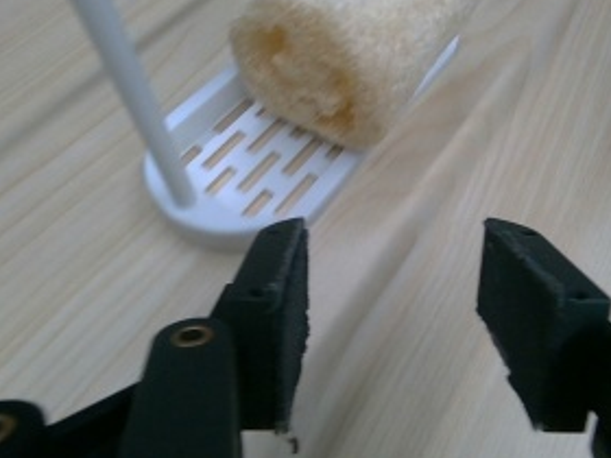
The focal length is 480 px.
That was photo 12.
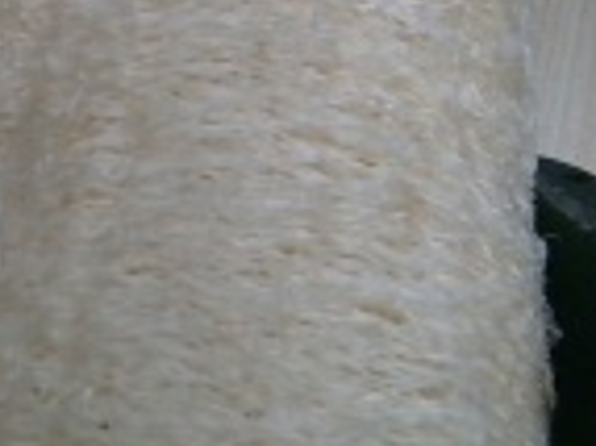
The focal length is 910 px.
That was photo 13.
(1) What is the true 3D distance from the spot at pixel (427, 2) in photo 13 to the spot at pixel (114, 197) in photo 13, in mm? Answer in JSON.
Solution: {"estimate_mm": 31}
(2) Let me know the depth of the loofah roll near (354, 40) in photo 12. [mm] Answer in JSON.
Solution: {"estimate_mm": 147}
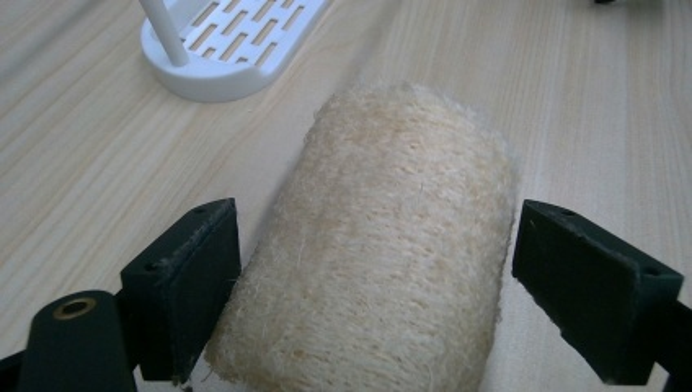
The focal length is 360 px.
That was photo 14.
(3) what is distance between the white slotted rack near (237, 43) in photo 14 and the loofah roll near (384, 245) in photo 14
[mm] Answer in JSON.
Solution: {"estimate_mm": 154}
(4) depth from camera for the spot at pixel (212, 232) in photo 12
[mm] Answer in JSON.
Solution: {"estimate_mm": 161}
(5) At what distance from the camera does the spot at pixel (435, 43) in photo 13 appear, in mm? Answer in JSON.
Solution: {"estimate_mm": 73}
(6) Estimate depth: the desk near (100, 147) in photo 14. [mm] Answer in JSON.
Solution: {"estimate_mm": 152}
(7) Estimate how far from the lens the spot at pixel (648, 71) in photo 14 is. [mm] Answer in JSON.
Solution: {"estimate_mm": 177}
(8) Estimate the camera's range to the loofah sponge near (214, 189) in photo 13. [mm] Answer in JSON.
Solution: {"estimate_mm": 60}
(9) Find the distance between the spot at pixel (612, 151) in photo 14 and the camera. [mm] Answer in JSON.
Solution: {"estimate_mm": 154}
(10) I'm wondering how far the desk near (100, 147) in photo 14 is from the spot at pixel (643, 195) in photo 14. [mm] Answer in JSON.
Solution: {"estimate_mm": 229}
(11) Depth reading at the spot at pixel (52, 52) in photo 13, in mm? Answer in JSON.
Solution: {"estimate_mm": 64}
